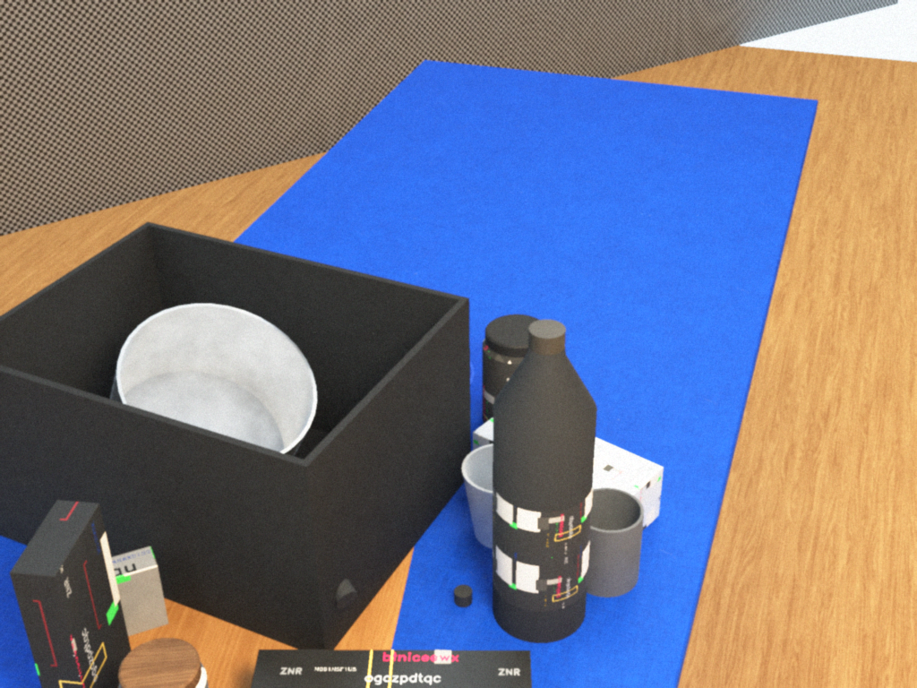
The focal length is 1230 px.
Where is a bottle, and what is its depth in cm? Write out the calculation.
Position in the image: (542, 492)
Endpoints: (492, 481), (592, 481)
Size in pixels = 592 - 492 = 100 px
Physical size ≈ 8.5 cm
Distance from the camera = focal length × physical size / size in pixels = 1230 × 8.5 / 100 = 104.5 cm
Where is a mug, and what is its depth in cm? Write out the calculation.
Position in the image: (614, 546)
Endpoints: (612, 596), (618, 489)
Size in pixels = √((618 - 612)² + (596 - 489)²) = 107 px
Physical size ≈ 10.2 cm
Distance from the camera = focal length × physical size / size in pixels = 1230 × 10.2 / 107 = 117.3 cm
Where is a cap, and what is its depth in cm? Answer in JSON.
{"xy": [463, 596], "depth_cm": 115.7}
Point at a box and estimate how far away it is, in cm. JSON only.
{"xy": [72, 600], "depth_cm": 97.7}
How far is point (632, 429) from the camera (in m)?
1.400
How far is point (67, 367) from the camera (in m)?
1.294
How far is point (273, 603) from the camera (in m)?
1.101
